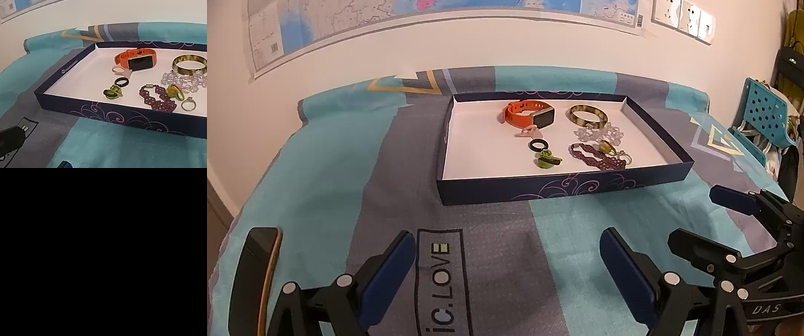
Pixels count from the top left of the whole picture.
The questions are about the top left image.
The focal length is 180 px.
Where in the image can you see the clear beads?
[186, 80]

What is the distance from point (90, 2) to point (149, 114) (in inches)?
15.06

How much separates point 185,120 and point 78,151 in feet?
0.388

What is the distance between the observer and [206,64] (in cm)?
26.0

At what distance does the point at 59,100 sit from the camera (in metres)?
0.242

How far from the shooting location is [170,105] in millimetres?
210

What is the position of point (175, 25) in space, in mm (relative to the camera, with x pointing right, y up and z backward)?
(150, 133, -367)

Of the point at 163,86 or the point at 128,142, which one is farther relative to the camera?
the point at 163,86

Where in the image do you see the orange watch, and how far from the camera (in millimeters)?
(136,60), 293 millimeters

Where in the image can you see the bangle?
(190, 63)

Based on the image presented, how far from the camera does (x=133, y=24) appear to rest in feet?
1.366

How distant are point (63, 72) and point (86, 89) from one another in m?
0.062

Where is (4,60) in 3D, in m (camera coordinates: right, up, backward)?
(-0.503, 0.133, -0.824)

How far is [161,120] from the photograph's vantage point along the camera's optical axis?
0.565ft

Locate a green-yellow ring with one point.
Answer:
(175,92)

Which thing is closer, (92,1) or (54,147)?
(54,147)

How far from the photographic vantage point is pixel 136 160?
162 millimetres

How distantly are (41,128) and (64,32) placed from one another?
354 mm

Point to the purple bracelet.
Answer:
(159, 99)

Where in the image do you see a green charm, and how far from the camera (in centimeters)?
(112, 92), 25.0 centimeters

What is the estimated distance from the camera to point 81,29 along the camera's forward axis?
0.491m

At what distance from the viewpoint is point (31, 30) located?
620 millimetres

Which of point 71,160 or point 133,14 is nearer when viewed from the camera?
point 71,160
